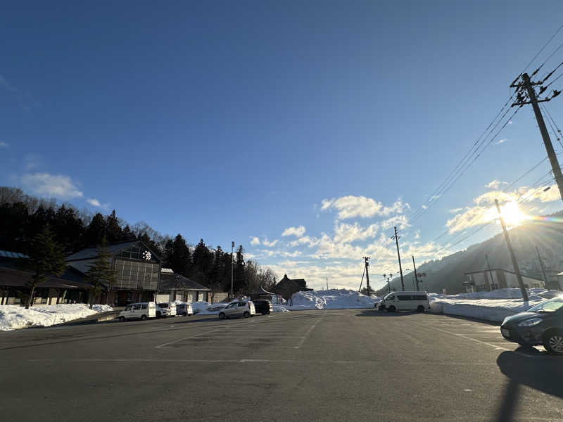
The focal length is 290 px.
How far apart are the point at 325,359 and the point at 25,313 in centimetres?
2931

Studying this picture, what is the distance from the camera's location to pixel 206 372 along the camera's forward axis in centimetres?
732

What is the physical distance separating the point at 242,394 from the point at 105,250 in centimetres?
4216

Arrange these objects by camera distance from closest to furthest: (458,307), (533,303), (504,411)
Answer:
1. (504,411)
2. (533,303)
3. (458,307)

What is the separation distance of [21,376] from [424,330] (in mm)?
15722

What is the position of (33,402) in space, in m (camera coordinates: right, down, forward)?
(-4.56, 3.53, 5.33)

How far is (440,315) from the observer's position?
2523 centimetres

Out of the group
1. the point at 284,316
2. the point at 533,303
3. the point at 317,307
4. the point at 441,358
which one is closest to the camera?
the point at 441,358

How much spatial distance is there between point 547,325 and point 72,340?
1991 centimetres

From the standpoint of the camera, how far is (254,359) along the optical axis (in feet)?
28.7

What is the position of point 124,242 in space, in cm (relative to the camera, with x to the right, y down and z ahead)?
(-2769, 551, 5100)

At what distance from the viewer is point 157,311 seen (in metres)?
32.3

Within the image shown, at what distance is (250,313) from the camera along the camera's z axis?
99.2 feet

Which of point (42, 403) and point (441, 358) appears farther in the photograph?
point (441, 358)

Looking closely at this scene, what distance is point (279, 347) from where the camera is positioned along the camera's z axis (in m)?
10.9

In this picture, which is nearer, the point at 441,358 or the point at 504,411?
the point at 504,411

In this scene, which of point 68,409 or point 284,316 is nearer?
point 68,409

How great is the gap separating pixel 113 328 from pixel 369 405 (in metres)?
21.5

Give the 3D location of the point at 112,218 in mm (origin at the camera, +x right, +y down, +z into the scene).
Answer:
(-42499, 1855, 72750)

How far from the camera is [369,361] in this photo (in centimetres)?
802

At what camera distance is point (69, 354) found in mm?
10305

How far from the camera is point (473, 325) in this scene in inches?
656

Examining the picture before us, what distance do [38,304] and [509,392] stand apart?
46.4 meters
